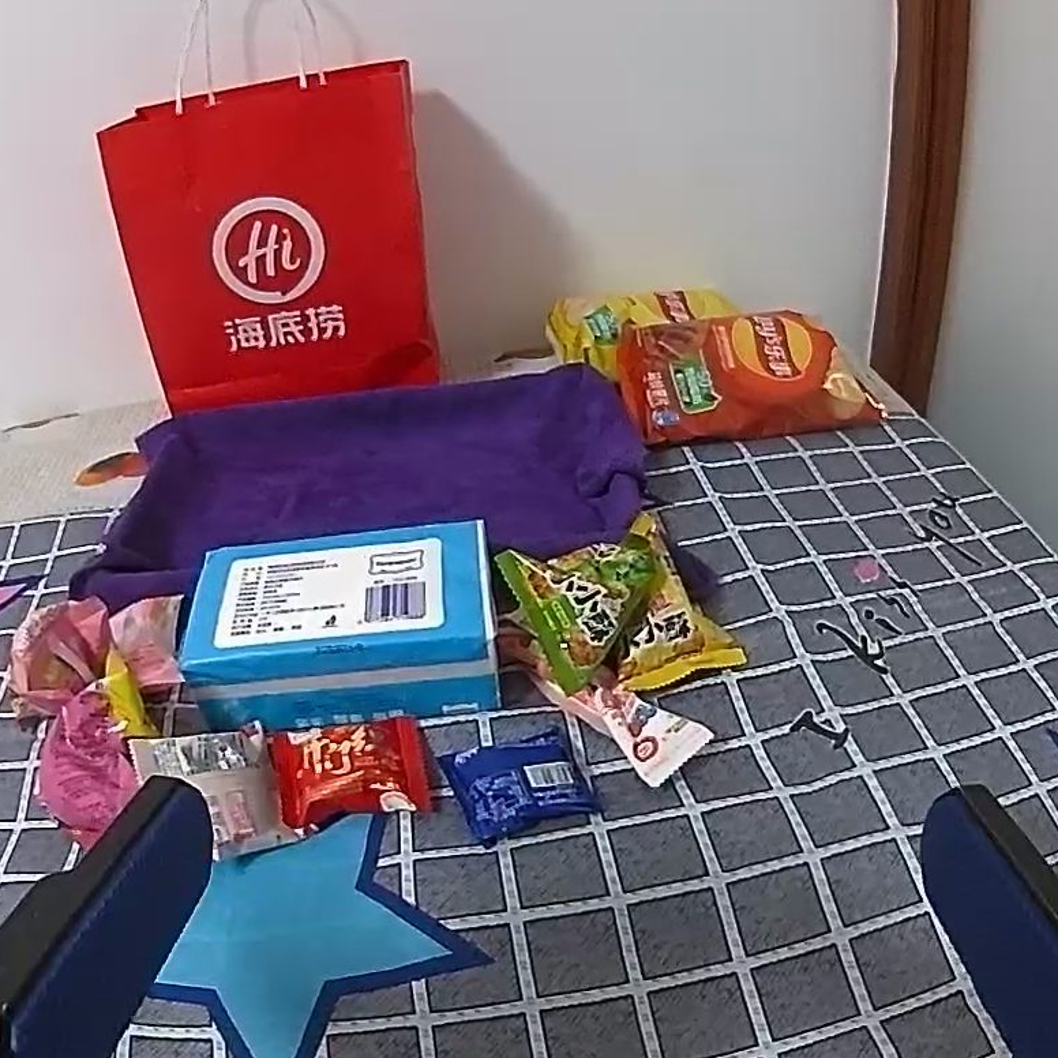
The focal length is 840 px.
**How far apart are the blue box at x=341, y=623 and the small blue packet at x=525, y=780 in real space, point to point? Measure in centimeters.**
About 11 cm

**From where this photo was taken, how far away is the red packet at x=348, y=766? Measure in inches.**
About 14 in

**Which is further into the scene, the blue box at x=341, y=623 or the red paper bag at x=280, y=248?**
The red paper bag

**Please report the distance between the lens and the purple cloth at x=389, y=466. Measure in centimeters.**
About 59 cm

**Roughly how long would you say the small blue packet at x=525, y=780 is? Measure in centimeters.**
About 6 cm

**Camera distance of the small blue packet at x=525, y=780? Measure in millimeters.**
About 366 mm

